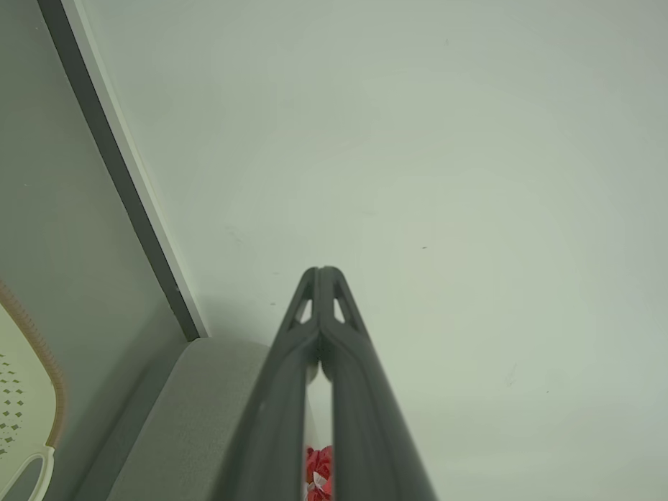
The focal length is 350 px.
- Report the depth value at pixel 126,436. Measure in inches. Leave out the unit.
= 23
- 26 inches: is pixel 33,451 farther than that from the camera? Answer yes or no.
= no
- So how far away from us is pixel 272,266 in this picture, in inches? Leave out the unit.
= 28
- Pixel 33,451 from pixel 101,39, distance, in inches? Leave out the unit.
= 22
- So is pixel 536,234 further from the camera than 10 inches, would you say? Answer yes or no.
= yes
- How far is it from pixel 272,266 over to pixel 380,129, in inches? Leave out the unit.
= 13
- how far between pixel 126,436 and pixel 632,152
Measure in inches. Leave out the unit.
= 37
